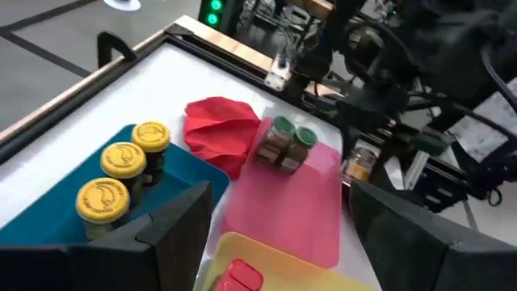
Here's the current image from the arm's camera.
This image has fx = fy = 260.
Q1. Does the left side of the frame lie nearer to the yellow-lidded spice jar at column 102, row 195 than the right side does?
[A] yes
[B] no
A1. A

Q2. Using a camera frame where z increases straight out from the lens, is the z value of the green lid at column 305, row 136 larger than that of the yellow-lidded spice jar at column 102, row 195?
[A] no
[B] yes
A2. B

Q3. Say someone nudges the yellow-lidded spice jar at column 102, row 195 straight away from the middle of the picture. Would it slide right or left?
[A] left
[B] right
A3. A

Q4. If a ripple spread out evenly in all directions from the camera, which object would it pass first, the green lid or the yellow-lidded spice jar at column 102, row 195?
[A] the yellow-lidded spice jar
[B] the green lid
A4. A

